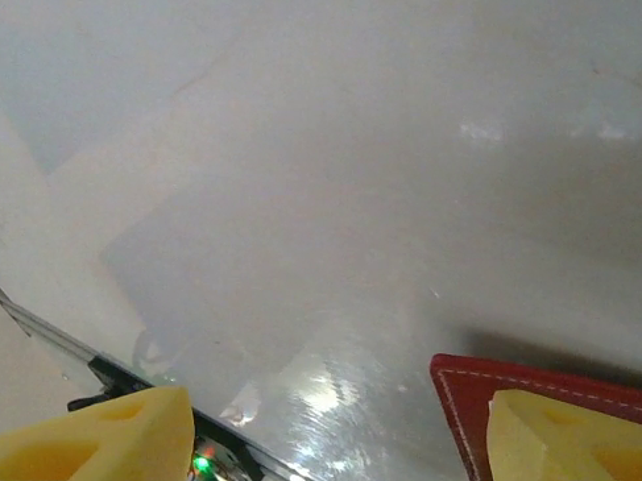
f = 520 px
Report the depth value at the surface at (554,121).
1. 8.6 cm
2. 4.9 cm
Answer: 1
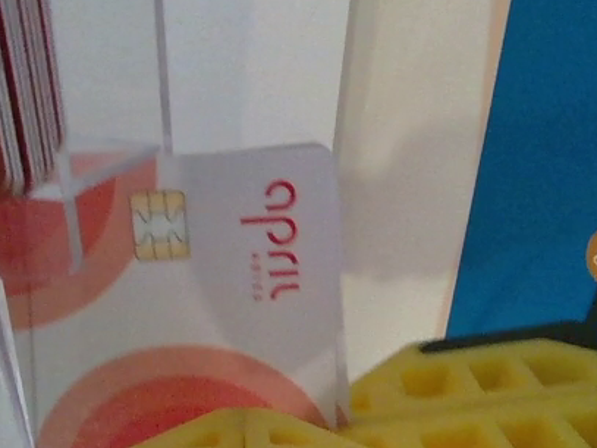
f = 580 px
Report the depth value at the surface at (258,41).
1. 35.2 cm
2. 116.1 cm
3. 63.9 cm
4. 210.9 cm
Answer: 1
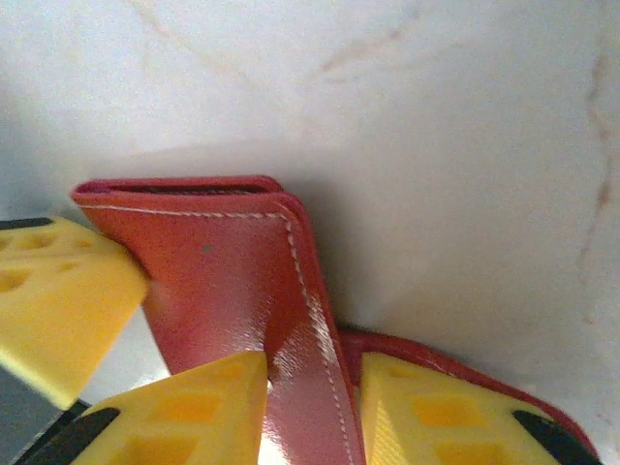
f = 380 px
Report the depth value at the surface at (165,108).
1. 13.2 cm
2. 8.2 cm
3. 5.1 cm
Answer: 2
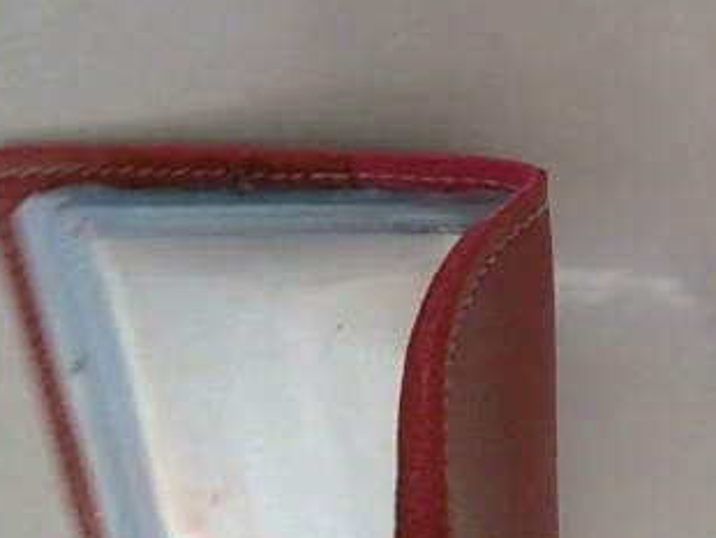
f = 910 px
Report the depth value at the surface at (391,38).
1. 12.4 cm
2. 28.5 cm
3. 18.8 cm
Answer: 1
